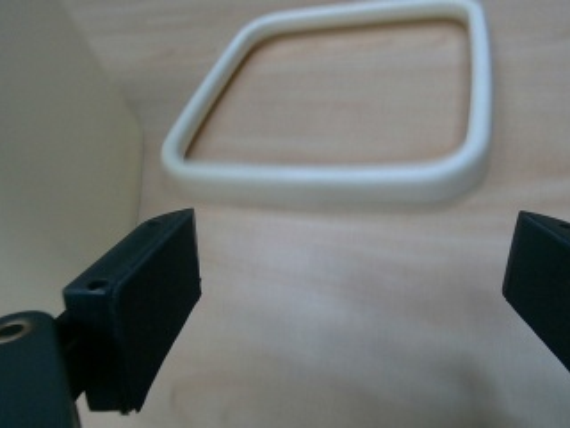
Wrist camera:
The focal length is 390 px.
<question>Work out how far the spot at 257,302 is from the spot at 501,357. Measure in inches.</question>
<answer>3.3</answer>
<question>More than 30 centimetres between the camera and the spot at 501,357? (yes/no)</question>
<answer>No.</answer>
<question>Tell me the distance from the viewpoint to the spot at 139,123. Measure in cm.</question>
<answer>25.3</answer>
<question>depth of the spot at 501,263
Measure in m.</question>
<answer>0.130</answer>
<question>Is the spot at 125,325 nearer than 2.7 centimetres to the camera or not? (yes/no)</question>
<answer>No.</answer>
